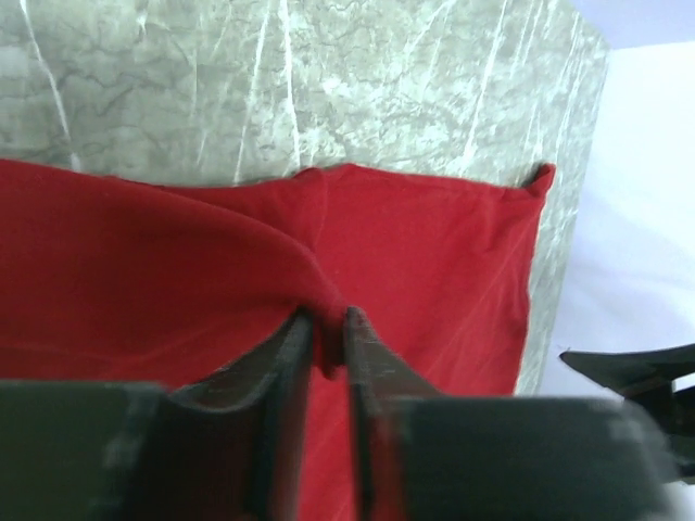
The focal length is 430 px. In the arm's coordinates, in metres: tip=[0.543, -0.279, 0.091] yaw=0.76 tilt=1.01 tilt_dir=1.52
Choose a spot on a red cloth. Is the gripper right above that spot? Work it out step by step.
Red cloth: pixel (134, 281)
Where the gripper would land: (243, 284)
Offset right in the image ≈ -0.041 m
Offset up in the image ≈ 0.008 m
Image right, in the arm's axes = (cos(yaw), sin(yaw)) = (cos(0.76), sin(0.76)) = (0.725, 0.689)
Image up, in the arm's axes = (-sin(yaw), cos(yaw)) = (-0.689, 0.725)
Move = offset right · image right + offset up · image up = -0.041 · (0.725, 0.689) + 0.008 · (-0.689, 0.725) = (-0.035, -0.022) m
New position = tip + move = (0.543, -0.279) + (-0.035, -0.022) = (0.508, -0.301) m
Length of the move = √((-0.035)² + (-0.022)²) = 0.041 m
Lined up (within 0.02 m)? 0.041 ≥ 0.02, so no
